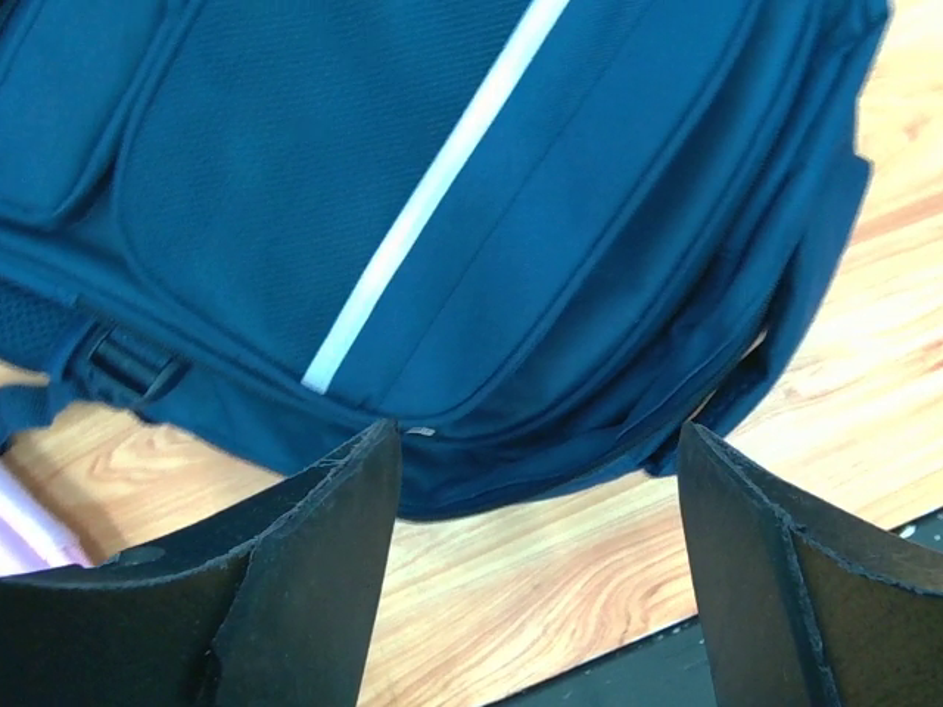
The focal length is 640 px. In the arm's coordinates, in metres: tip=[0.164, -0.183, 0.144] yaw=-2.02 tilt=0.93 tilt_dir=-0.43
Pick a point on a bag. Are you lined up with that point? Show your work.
Bag: at (470, 220)
Spot straight below the gripper: (546, 415)
Offset right in the picture ≈ -0.026 m
Offset up in the picture ≈ 0.067 m
Picture right, in the arm's axes = (cos(yaw), sin(yaw)) = (cos(-2.02), sin(-2.02)) = (-0.434, -0.901)
Picture up, in the arm's axes = (-sin(yaw), cos(yaw)) = (0.901, -0.434)
Move = offset right × picture right + offset up × picture up = -0.026 × (-0.434, -0.901) + 0.067 × (0.901, -0.434) = (0.072, -0.006) m
Goal = tip + move = (0.164, -0.183) + (0.072, -0.006) = (0.236, -0.189) m
Distance to move = √(0.072² + (-0.006)²) = 0.072 m
Lined up (within 0.02 m)? 0.072 ≥ 0.02, so no
